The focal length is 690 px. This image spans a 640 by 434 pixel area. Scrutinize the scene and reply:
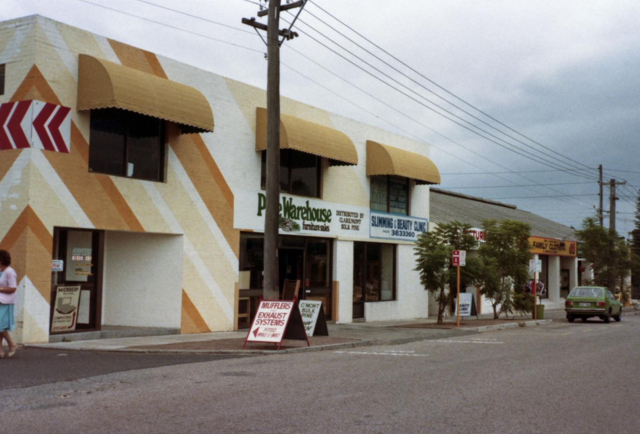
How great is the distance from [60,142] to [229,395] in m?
8.61

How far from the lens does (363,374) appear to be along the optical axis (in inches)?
430

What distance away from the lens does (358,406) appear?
810cm

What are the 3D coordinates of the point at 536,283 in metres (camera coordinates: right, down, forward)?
(9.74, 3.00, 31.22)

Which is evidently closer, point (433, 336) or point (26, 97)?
point (26, 97)

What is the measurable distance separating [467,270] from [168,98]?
494 inches

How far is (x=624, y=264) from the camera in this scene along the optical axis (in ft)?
140

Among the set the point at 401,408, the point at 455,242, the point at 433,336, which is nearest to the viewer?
the point at 401,408

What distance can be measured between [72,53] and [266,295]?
7018mm

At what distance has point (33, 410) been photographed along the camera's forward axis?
7798 millimetres

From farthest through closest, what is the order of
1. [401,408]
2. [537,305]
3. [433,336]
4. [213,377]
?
[537,305] > [433,336] > [213,377] > [401,408]

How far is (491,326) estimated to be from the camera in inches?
969

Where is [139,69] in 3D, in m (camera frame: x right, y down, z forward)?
(-4.46, -3.66, 17.10)

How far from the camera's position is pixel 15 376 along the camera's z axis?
10217mm

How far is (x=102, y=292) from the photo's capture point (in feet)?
53.8

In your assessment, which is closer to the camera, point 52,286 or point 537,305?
point 52,286

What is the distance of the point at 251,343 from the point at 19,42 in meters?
8.37

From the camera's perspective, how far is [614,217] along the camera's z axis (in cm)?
4683

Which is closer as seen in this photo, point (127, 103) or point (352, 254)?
point (127, 103)

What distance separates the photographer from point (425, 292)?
94.4ft

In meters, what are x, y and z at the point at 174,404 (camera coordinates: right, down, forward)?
(-1.70, 2.19, 8.10)

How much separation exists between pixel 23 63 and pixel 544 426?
12.7 m

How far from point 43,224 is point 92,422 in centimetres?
846
